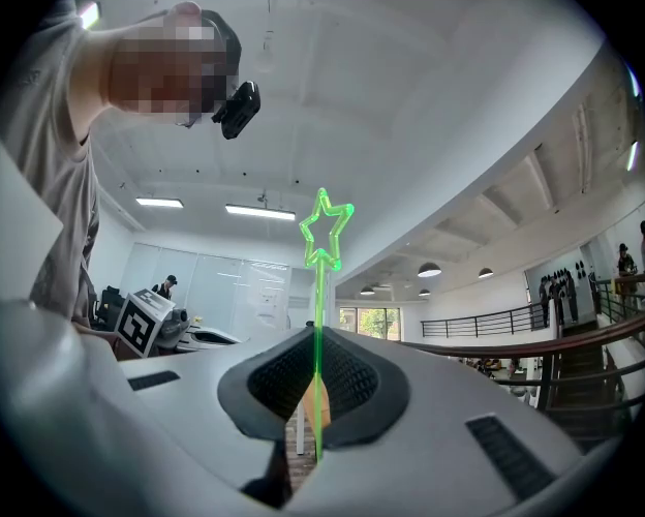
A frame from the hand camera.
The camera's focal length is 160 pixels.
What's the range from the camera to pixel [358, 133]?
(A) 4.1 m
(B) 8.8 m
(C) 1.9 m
C

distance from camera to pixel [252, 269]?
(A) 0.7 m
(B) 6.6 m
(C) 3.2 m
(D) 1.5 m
C

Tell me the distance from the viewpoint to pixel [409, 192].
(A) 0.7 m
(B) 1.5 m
B

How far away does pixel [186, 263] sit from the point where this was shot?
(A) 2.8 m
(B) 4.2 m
A

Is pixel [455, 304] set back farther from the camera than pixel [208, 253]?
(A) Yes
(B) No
A

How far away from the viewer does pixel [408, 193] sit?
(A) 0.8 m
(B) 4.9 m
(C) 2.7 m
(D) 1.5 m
D

